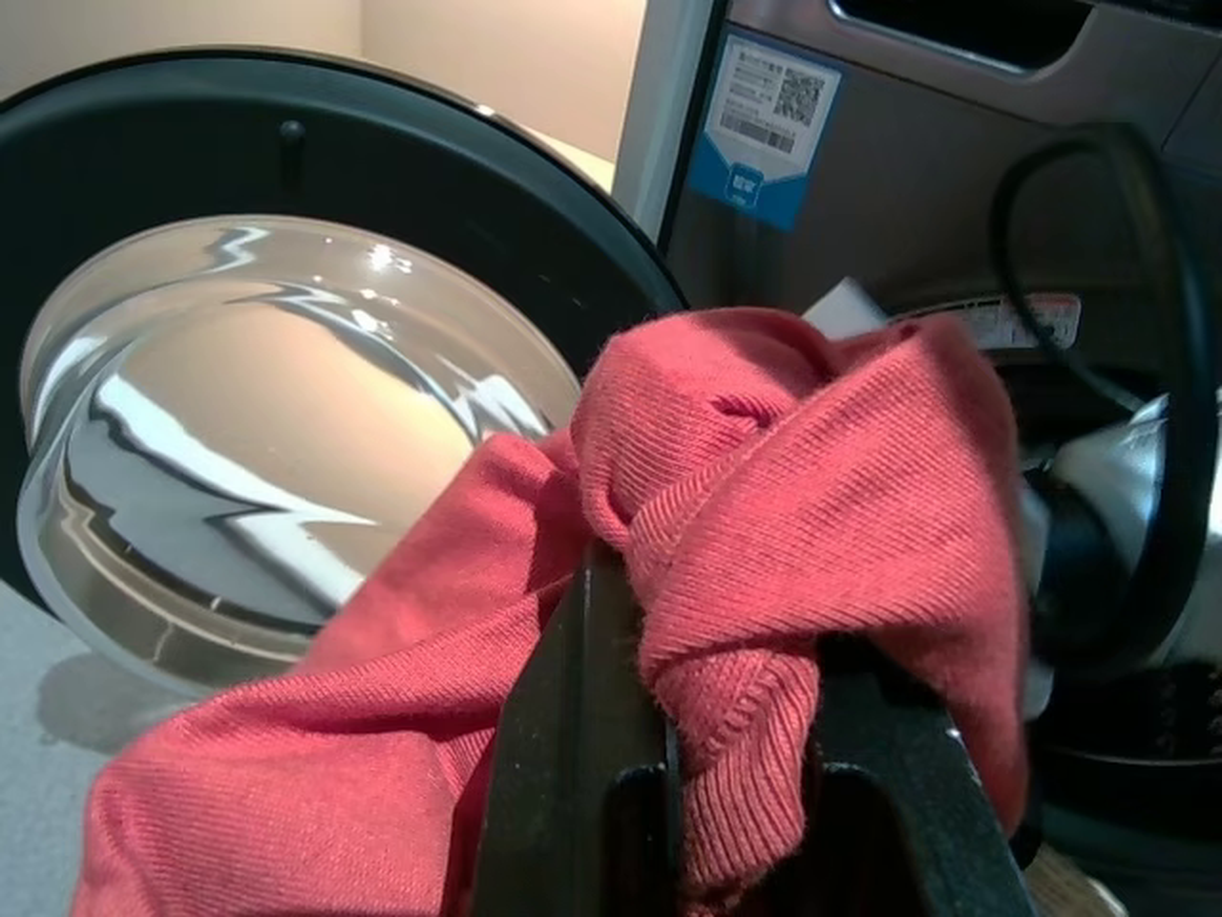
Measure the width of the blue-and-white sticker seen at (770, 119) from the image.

0.057 m

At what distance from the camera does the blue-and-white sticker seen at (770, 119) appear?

0.344 m

